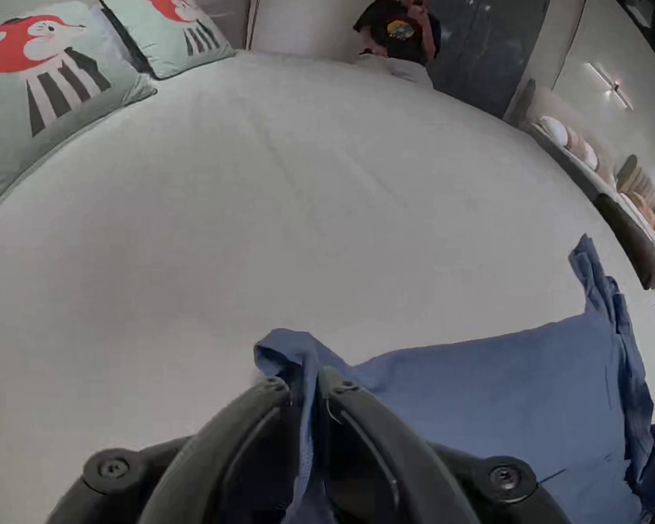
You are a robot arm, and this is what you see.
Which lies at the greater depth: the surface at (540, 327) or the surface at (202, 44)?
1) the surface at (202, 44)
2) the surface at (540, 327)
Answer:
1) the surface at (202, 44)
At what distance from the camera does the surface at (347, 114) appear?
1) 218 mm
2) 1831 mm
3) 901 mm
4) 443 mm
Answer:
4) 443 mm
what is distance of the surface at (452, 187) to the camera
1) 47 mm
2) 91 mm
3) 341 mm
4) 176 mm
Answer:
3) 341 mm
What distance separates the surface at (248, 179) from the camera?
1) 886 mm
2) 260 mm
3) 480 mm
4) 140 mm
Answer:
2) 260 mm
